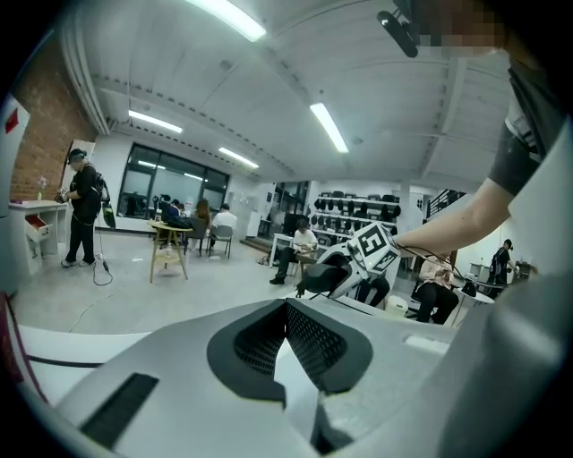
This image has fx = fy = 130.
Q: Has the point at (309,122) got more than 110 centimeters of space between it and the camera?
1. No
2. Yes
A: 2.
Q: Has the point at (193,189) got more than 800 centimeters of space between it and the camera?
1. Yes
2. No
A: 2.
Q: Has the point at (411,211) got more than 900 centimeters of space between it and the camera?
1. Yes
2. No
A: 2.
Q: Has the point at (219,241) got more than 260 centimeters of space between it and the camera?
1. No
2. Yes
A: 2.
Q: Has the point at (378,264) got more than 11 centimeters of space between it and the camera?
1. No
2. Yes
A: 2.
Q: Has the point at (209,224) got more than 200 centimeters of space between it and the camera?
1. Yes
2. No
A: 1.
